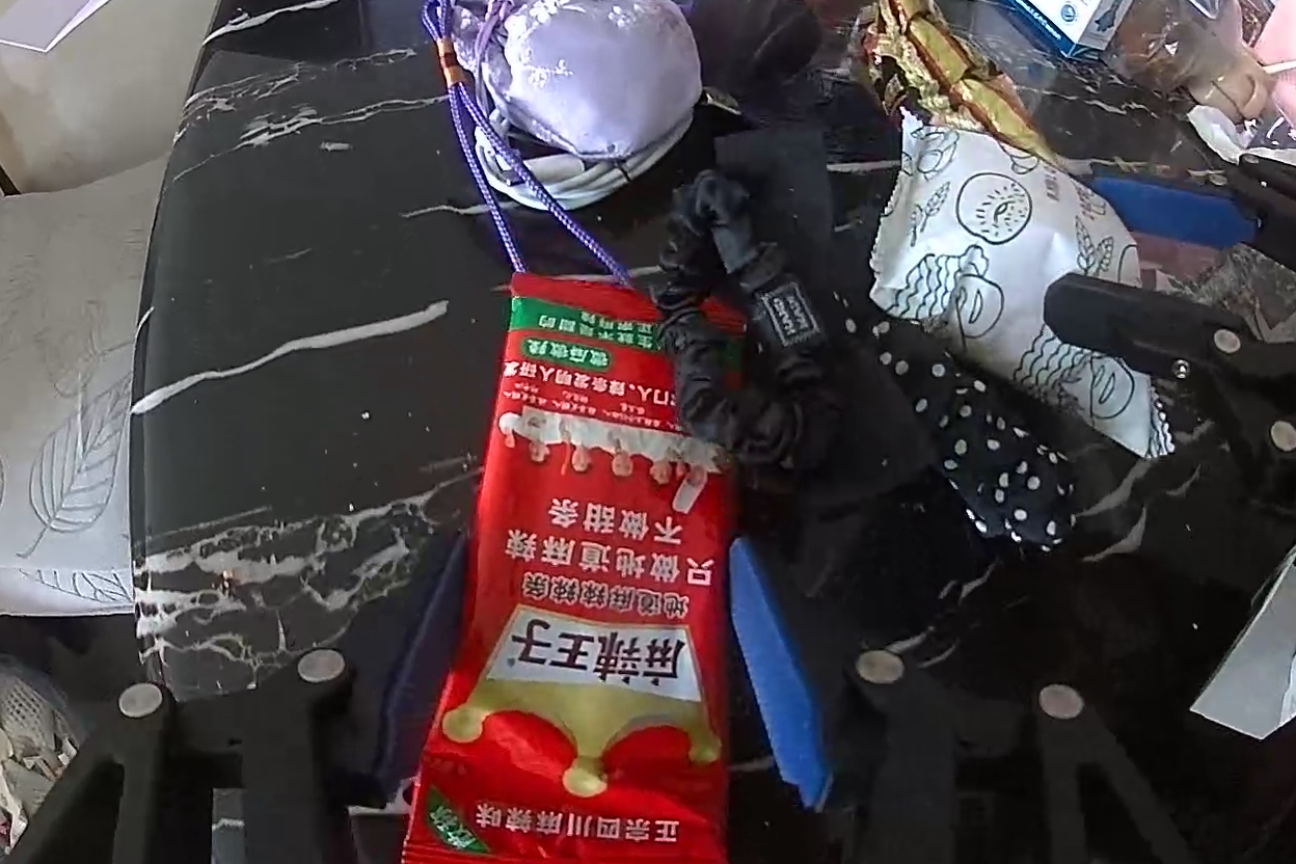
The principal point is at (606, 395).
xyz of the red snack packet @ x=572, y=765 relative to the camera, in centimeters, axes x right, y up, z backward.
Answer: (-0.5, -7.1, -9.9)
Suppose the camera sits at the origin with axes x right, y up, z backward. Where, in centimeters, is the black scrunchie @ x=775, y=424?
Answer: (3.4, -1.1, -12.2)
